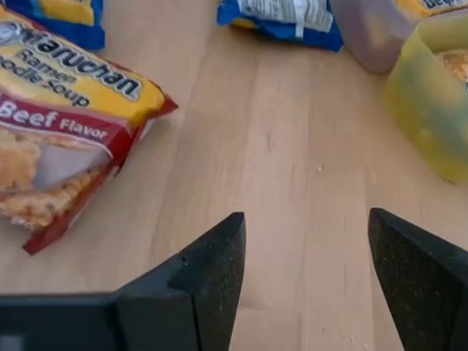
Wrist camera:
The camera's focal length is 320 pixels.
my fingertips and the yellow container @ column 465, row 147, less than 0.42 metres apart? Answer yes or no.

Yes.

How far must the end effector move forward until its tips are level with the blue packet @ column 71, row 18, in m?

Estimated 0.145 metres.

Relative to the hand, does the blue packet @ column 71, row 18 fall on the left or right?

Left for the blue packet @ column 71, row 18.

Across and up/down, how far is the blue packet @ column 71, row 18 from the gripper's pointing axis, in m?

Go 0.152 metres left and 0.082 metres up.

